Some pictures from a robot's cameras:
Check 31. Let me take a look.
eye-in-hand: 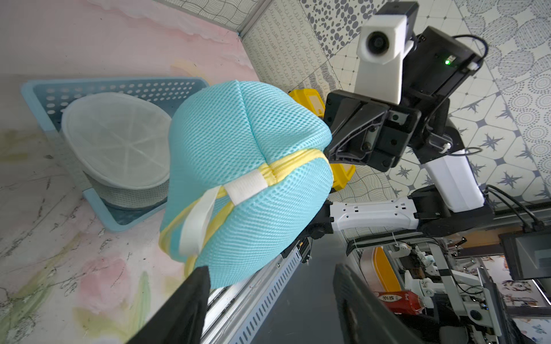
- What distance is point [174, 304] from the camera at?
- ~7.0 centimeters
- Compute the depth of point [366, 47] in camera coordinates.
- ~18.8 centimeters
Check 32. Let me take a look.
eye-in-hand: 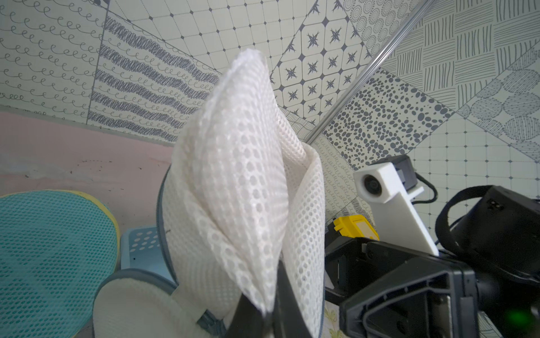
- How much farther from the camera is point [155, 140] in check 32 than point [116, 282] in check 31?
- 31.5 centimeters
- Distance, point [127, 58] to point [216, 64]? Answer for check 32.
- ~21.1 centimeters
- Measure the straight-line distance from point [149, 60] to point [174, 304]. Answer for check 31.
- ~56.0 centimeters
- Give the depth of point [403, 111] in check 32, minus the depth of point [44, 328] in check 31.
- 45.6 centimeters
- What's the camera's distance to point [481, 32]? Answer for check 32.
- ~56.6 centimeters
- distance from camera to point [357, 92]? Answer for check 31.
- ~23.6 centimeters
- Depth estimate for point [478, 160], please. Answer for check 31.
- ~57.8 centimeters
